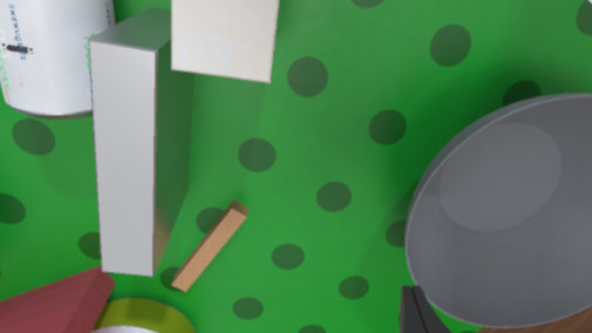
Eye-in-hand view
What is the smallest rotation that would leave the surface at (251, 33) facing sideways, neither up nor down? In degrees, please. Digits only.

90

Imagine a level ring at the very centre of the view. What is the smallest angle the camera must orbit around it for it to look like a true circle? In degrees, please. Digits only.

27

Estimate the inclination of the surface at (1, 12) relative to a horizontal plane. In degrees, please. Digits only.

17

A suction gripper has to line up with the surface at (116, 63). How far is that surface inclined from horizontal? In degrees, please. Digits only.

0

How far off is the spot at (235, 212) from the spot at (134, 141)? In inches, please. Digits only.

4.4

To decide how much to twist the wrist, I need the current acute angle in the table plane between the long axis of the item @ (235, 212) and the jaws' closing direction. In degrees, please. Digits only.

51

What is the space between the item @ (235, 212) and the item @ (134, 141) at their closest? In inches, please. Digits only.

1.1

